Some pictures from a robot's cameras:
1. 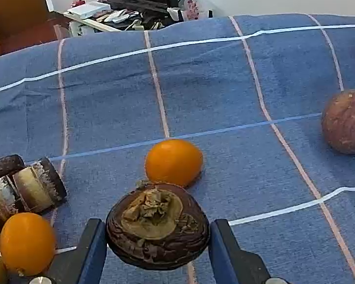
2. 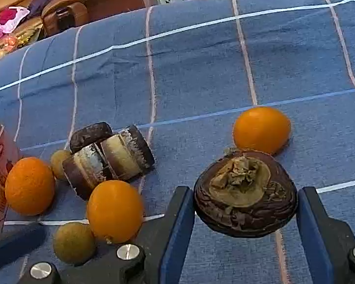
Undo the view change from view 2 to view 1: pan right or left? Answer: left
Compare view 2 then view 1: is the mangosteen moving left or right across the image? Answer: left
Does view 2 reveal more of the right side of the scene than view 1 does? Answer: no
